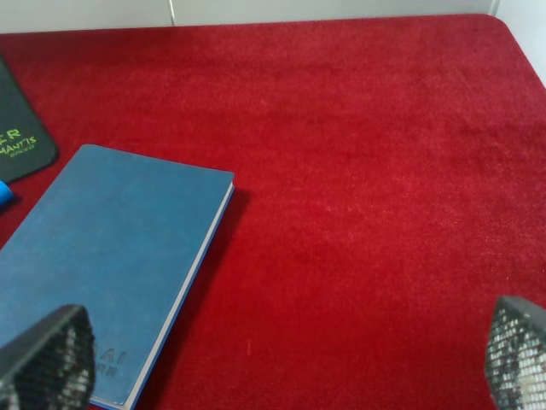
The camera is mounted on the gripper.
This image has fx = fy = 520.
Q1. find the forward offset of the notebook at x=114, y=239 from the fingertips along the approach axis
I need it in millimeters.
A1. 284

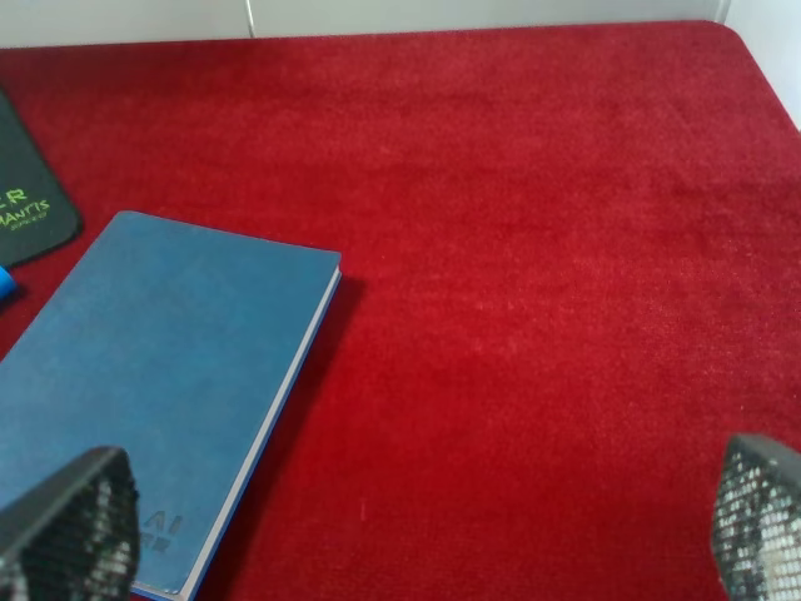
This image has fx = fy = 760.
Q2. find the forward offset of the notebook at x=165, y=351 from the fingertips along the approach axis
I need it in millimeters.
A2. 284

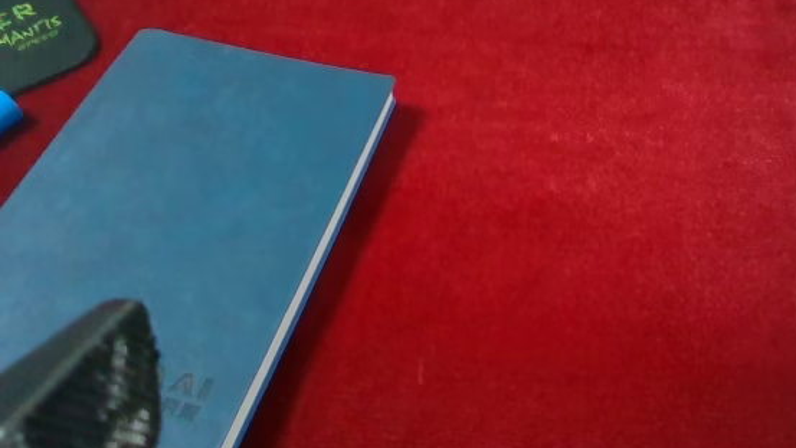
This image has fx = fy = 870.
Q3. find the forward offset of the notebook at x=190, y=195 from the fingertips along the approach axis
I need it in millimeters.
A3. 282

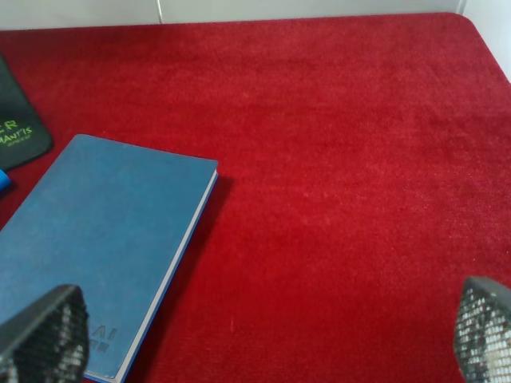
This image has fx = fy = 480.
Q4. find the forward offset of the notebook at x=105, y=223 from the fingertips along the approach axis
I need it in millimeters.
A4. 283

